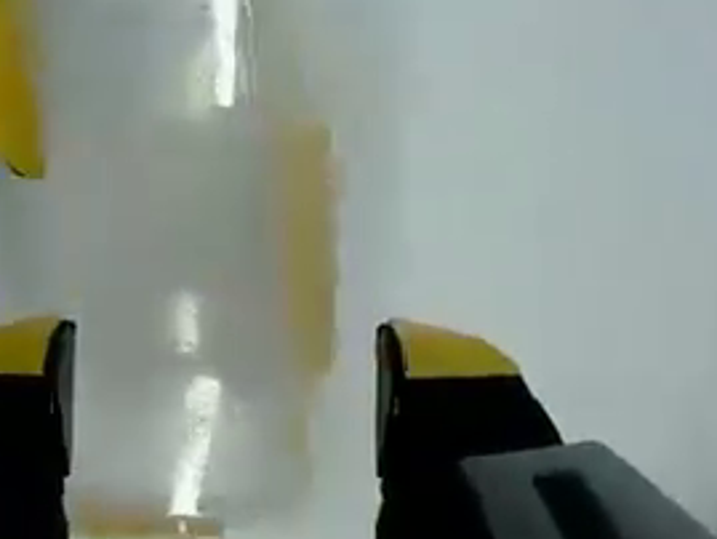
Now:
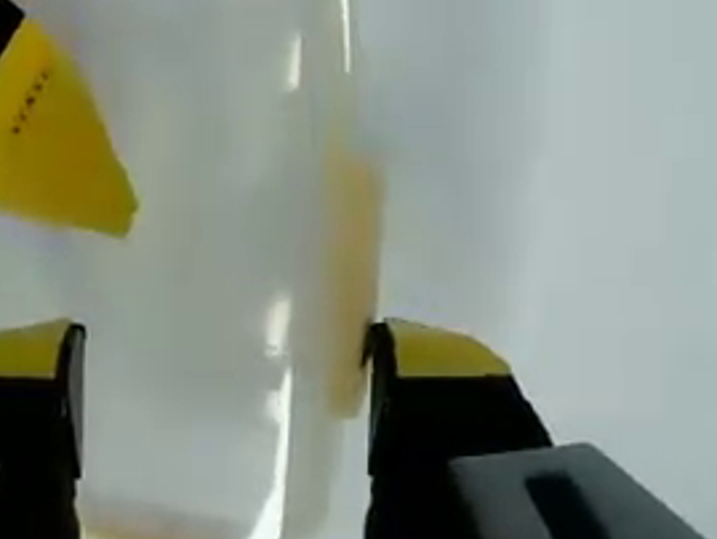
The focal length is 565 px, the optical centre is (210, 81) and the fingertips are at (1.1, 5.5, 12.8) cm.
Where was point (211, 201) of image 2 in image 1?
[162, 199]
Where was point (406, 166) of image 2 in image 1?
[354, 162]
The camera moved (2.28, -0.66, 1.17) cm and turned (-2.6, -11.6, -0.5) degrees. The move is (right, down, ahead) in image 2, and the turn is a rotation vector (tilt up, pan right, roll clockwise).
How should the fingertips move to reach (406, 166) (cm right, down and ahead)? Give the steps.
Match in image 1: (354, 162)
Lens distortion: too large to triangulate
Depth by eye ≈ 18.2 cm
Right of the camera ≈ 6.6 cm
Down from the camera ≈ 2.9 cm
Offset = (right, down, depth) − fingertips = (6.6, 2.9, 18.2) − (1.1, 5.5, 12.8) = (5.5, -2.6, 5.4) cm
Between the fingers? no
